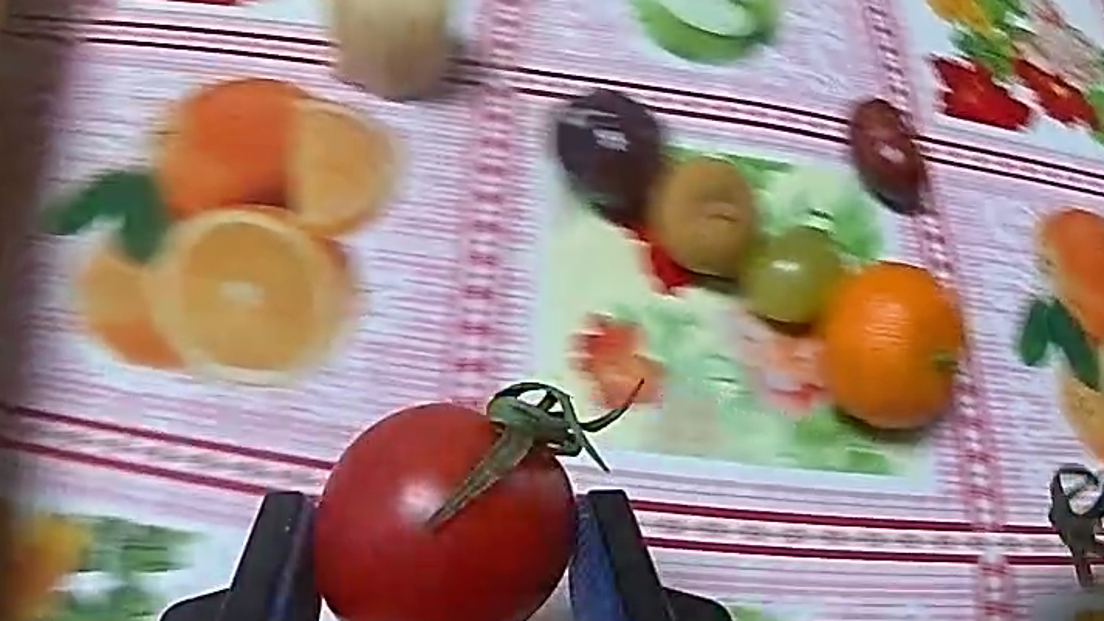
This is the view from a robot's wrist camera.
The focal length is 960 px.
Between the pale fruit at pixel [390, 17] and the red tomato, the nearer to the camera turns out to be the red tomato.
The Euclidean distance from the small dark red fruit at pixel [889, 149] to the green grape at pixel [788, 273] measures 59 mm.
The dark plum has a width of 28 mm.
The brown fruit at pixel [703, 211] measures 25 mm across.
